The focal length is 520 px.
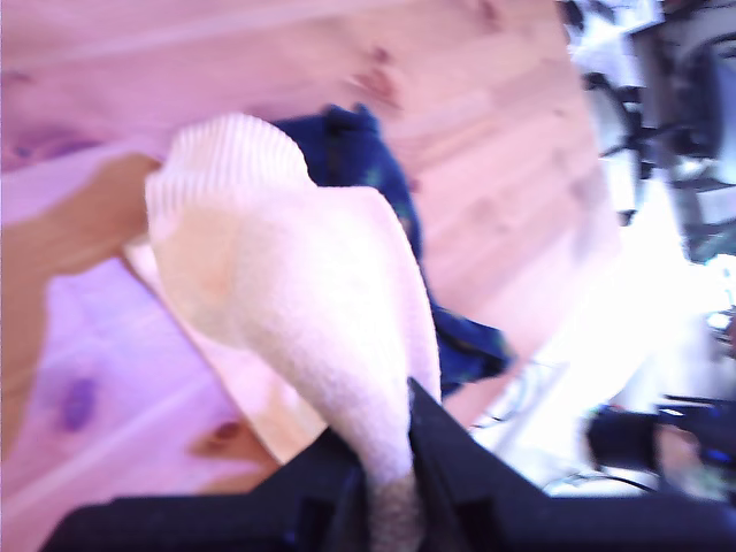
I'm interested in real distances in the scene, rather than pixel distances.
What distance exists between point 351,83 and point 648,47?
88.75 inches

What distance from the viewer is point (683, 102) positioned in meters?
2.159

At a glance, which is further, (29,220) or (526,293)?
(526,293)

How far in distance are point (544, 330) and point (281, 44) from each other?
0.385 m

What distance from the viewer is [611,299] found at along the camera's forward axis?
67.0 centimetres

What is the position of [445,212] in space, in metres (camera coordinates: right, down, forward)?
(0.063, -0.064, 0.471)

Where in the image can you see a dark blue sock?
[385,190]

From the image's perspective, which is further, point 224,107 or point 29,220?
point 224,107

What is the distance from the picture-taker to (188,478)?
299 mm

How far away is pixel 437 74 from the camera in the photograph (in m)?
0.479

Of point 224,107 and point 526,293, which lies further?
point 526,293

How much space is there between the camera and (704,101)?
2025mm

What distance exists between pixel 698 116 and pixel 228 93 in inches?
89.25

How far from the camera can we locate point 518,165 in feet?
1.826

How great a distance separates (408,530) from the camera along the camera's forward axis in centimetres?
9.9

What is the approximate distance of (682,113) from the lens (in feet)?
7.172

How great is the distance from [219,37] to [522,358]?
395mm

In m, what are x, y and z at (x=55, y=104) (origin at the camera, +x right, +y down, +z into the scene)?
(-0.166, -0.093, 0.271)
